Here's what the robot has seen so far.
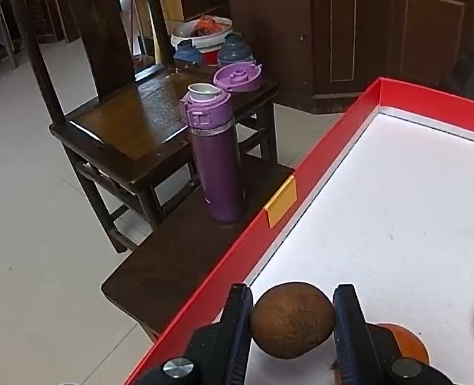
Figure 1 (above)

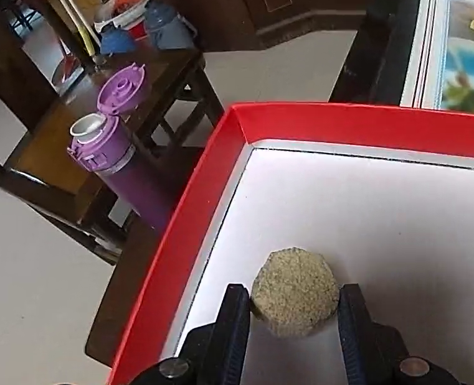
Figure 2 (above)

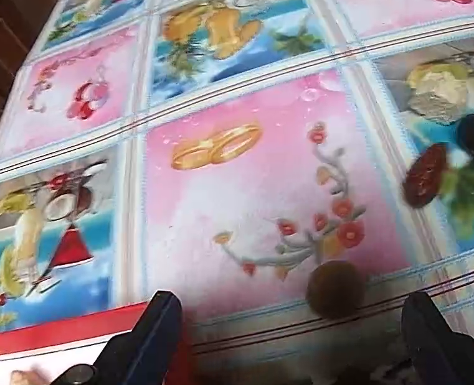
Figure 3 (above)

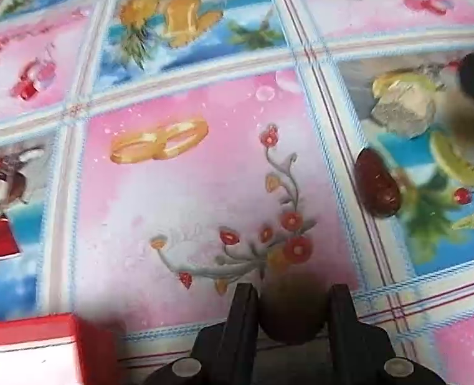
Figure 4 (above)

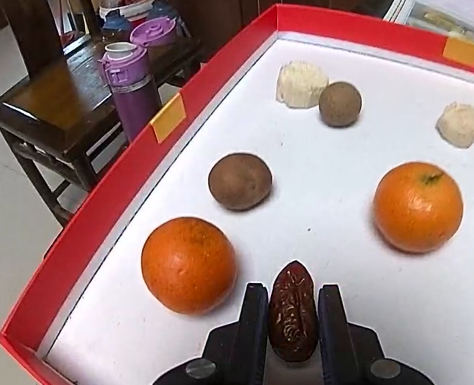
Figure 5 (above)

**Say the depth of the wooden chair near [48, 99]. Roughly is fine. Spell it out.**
thirty-one inches

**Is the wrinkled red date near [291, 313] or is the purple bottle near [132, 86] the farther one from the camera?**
the purple bottle

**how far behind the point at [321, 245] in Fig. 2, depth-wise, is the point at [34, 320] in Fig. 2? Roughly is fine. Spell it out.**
forty-one inches

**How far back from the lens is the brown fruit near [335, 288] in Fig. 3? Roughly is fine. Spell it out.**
five inches

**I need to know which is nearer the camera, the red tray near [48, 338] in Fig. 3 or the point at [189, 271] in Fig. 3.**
the red tray near [48, 338] in Fig. 3

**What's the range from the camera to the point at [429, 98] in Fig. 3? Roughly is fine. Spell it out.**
seven inches

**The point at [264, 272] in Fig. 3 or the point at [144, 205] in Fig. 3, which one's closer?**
the point at [264, 272] in Fig. 3

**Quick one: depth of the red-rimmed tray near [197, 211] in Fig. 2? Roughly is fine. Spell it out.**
six inches

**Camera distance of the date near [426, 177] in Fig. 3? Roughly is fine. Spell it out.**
six inches

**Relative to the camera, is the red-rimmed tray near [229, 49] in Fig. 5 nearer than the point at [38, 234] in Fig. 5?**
yes

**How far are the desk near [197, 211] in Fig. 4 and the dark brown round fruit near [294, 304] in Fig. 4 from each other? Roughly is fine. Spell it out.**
three inches

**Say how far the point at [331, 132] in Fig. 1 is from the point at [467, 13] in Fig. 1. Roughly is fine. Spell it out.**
fifty-two inches

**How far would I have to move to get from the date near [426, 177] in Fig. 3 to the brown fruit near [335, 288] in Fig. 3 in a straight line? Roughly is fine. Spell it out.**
three inches

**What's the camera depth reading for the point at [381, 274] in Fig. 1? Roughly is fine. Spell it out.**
six inches

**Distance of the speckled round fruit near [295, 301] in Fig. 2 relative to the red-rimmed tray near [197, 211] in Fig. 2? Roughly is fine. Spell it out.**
two inches

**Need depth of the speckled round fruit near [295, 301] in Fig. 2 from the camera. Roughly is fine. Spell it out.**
five inches

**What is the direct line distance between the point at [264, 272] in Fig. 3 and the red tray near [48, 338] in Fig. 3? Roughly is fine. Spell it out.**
four inches

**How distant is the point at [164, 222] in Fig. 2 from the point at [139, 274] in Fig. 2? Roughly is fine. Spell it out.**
four inches

